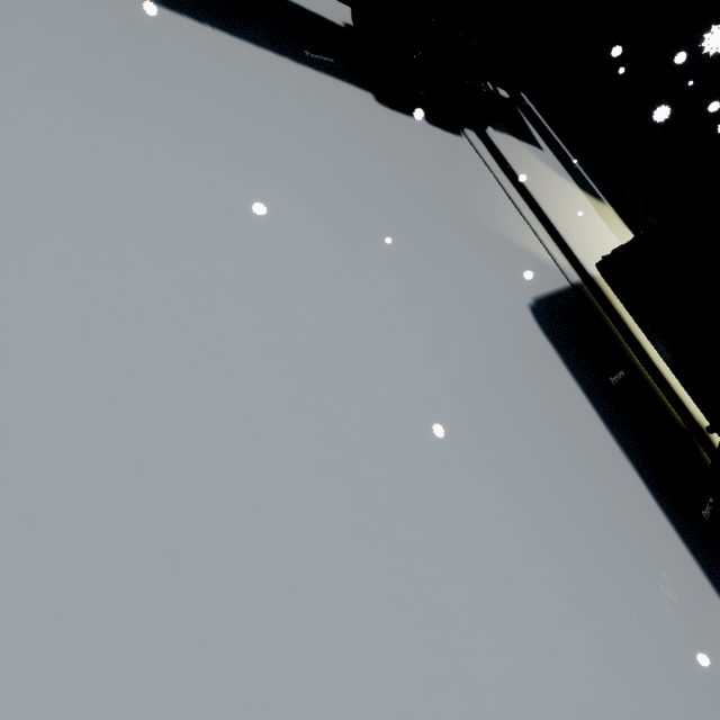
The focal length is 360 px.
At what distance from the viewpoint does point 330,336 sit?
3.99m

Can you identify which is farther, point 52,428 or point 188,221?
point 188,221

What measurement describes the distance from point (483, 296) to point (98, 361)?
5077mm

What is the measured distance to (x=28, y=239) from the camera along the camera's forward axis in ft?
9.79

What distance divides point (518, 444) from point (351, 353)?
2.50 m

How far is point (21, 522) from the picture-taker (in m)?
2.26

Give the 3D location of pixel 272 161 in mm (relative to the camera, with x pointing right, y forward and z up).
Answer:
(-1163, 4801, 2648)

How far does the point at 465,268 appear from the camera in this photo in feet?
19.3

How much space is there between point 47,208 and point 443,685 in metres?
5.31

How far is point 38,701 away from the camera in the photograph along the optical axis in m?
1.99

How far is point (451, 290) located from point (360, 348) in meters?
2.09

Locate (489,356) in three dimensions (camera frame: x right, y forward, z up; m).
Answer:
(1.86, 5.15, 0.06)

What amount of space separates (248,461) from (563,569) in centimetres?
373

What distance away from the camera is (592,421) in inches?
222

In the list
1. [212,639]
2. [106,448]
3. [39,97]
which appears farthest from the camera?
[39,97]

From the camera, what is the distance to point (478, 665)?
125 inches

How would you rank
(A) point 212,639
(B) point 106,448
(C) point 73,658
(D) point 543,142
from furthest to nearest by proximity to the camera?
(D) point 543,142 > (B) point 106,448 > (A) point 212,639 > (C) point 73,658

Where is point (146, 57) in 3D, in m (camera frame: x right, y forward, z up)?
(-2.70, 4.57, 3.83)

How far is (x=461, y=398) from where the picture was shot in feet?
14.8

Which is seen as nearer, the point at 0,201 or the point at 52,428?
the point at 52,428

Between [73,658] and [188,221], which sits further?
[188,221]

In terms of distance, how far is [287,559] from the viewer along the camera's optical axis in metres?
2.85

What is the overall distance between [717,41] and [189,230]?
14.5 ft
